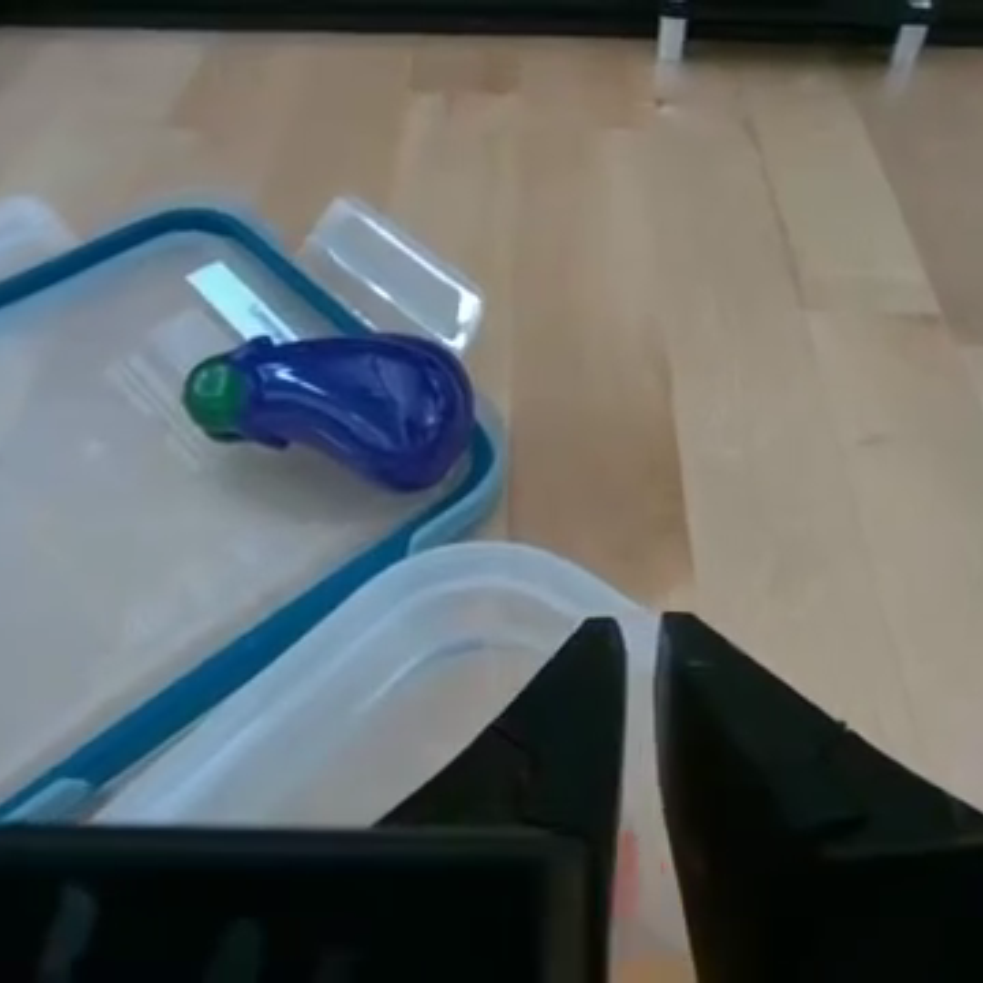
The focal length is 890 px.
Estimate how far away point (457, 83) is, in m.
0.372
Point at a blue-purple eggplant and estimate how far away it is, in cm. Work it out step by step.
Position in the image: (348, 413)
Edges: (214, 358), (474, 433)
Span in the image = sqrt((474 - 214)^2 + (433 - 358)^2) = 271 px
Actual span: about 6.7 cm
Depth = focal length * actual span / span in the image = 890 * 6.7 / 271 = 22.0 cm
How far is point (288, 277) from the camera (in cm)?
27.8
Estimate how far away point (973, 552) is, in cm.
23.1
